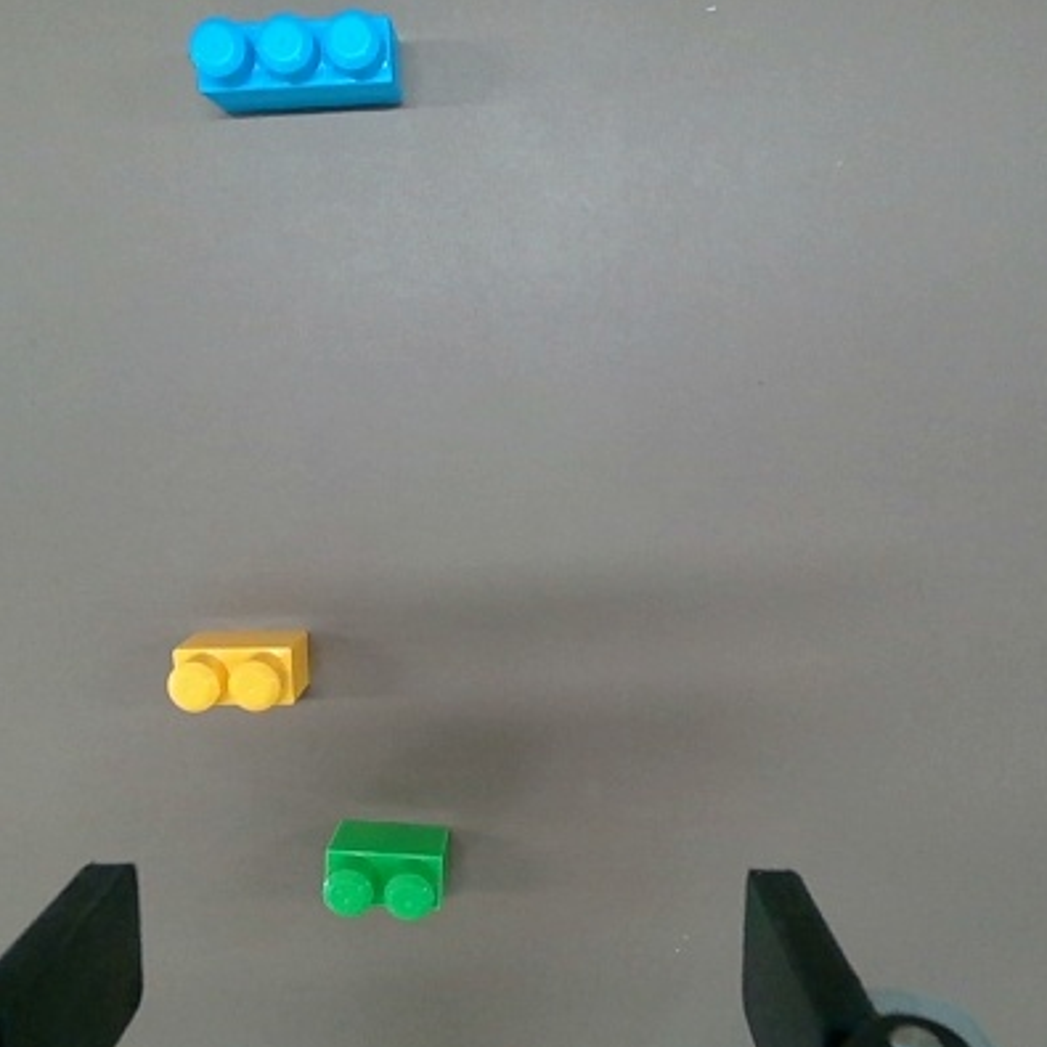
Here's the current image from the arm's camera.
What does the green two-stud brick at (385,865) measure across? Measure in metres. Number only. 0.046
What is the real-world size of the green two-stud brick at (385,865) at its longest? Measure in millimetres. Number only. 66
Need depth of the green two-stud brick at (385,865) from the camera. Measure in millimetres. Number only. 539
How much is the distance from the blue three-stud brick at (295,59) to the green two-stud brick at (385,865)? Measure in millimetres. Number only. 404
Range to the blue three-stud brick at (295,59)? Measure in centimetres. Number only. 47.8
